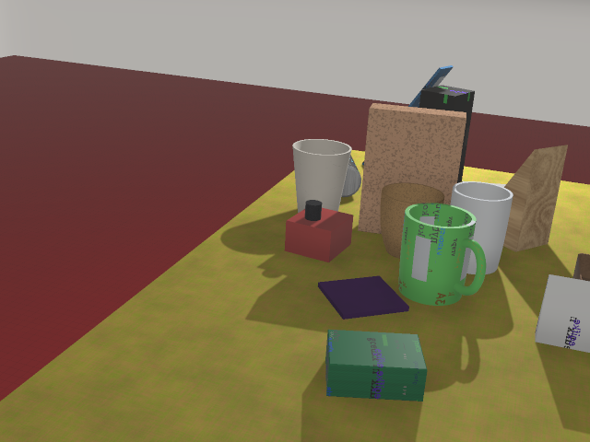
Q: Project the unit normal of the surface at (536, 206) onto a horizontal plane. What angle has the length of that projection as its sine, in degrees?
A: Approximately 90°
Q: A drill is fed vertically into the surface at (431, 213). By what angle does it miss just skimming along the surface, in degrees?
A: Approximately 0°
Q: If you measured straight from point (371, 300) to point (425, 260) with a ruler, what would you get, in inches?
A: Approximately 2.9 inches
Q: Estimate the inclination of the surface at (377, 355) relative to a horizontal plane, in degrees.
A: Approximately 0°
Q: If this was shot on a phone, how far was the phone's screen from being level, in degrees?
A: Approximately 68°
